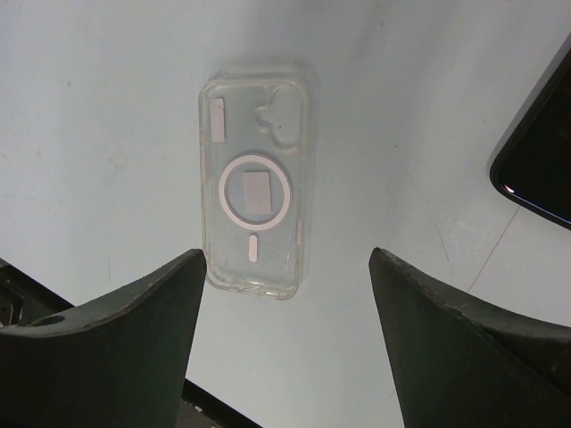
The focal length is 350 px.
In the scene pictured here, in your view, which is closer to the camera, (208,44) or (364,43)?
(364,43)

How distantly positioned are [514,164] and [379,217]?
8.2cm

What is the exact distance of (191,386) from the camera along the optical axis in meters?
0.314

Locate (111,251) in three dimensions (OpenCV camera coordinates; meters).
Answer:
(-0.152, 0.035, 0.306)

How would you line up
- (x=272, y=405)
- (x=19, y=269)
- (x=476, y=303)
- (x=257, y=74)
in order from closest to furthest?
(x=476, y=303), (x=257, y=74), (x=272, y=405), (x=19, y=269)

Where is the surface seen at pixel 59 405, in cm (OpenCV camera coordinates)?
(-3.9, 3.4, 6.1)

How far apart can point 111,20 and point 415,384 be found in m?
0.300

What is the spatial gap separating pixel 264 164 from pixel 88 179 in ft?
0.527

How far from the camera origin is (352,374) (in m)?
0.262

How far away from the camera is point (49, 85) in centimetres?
28.9

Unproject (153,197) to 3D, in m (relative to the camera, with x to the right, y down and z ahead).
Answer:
(-0.106, -0.011, 0.281)

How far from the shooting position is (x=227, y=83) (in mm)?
242

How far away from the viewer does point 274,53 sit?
0.229m

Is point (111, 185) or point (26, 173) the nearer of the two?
point (111, 185)

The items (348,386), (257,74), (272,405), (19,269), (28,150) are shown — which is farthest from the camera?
(19,269)

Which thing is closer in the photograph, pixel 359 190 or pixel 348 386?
pixel 359 190

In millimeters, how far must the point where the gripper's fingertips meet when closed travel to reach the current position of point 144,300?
70

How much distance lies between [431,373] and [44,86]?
0.344 m

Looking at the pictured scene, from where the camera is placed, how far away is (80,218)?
0.309 m

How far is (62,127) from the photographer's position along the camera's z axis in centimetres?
29.4

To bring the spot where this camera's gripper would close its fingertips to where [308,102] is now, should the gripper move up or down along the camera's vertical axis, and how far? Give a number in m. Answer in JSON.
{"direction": "up", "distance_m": 0.087}

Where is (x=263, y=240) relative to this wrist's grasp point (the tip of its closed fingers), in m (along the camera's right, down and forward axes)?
(-0.015, 0.005, 0.110)

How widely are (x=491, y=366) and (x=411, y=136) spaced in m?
0.176

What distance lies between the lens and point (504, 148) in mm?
199

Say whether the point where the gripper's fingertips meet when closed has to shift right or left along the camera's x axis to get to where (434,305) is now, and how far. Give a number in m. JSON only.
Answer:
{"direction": "right", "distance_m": 0.037}

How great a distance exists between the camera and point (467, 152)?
207 millimetres

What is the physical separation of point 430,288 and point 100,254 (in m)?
0.297
